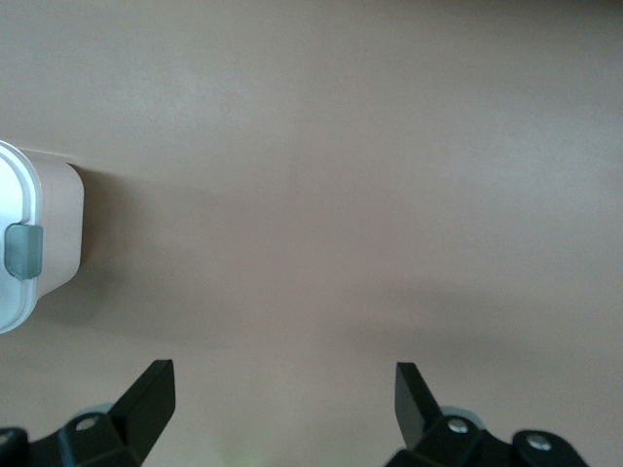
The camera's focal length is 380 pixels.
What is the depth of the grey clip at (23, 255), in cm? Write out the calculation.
Real size ≈ 6.7 cm
Edges: (23, 224), (23, 280)
Size in pixels = 280 - 224 = 56 px
Distance from the camera = focal length × real size / size in pixels = 380 × 6.7 / 56 = 45.5 cm
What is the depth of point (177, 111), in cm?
56.3
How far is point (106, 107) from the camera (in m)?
0.562
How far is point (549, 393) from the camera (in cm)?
62.6
